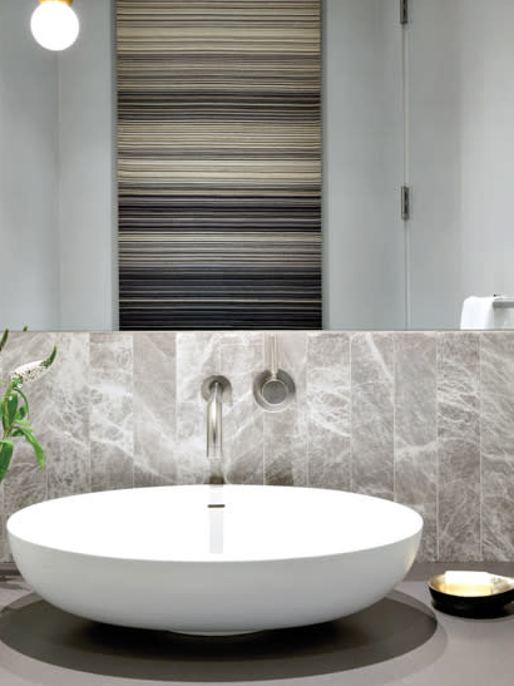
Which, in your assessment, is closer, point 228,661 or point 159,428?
point 228,661

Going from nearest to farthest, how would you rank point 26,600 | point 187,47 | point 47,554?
1. point 47,554
2. point 26,600
3. point 187,47

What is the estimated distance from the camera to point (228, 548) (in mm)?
1383

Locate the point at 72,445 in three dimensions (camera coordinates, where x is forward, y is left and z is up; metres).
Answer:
(1.54, 0.31, -0.17)

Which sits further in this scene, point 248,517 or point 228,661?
point 248,517

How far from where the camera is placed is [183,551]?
4.48 ft

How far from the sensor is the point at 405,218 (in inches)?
63.8

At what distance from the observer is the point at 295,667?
1.10 m

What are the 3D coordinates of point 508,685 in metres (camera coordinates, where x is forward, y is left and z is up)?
(1.05, -0.28, -0.39)

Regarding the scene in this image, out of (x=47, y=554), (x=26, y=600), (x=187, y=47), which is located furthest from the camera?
(x=187, y=47)

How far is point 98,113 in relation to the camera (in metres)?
1.59

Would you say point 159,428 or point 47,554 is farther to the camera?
point 159,428

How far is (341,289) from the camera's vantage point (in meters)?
1.60

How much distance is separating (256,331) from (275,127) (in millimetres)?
350

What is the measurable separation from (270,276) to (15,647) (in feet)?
2.40

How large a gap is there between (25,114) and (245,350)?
1.82 ft

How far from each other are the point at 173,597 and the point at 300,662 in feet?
0.64

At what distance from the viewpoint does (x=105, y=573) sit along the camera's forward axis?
1.04 metres

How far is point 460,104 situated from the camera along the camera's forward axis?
5.41 feet

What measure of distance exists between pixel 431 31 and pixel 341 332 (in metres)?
0.55

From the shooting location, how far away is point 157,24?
1.59m

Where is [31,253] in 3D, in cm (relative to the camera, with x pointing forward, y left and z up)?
(158, 39, 15)

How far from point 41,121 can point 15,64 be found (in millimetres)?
107
